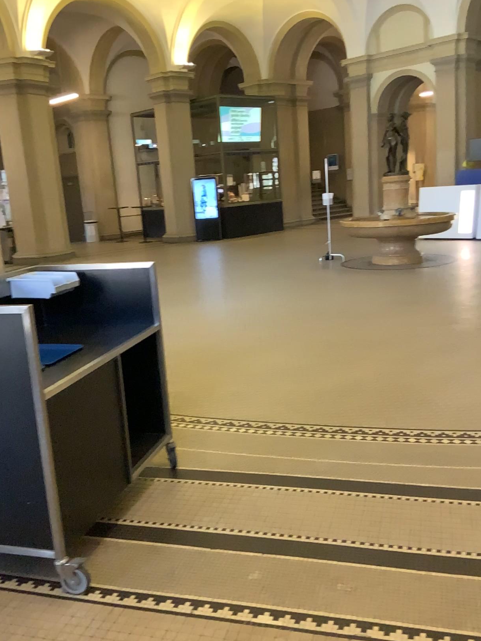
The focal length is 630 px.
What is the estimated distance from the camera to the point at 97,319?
355cm

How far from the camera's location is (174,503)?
3.20 meters

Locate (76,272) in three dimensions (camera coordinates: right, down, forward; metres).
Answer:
(-0.94, -0.28, 3.61)

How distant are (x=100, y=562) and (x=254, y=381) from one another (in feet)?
7.82

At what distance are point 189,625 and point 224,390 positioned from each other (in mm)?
2526

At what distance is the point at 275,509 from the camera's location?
3099 mm

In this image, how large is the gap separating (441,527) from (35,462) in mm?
1771

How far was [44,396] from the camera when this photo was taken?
96.2 inches

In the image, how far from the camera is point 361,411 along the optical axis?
4268 millimetres

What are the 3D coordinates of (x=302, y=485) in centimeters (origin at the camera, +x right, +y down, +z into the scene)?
(32, 87, 333)

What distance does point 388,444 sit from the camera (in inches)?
148

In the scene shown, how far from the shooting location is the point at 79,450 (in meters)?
2.72

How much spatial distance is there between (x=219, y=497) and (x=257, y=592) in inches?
31.9

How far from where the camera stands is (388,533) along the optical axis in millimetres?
2816

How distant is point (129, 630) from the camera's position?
2341mm

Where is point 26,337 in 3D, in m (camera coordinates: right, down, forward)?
(-0.80, 0.06, 2.36)
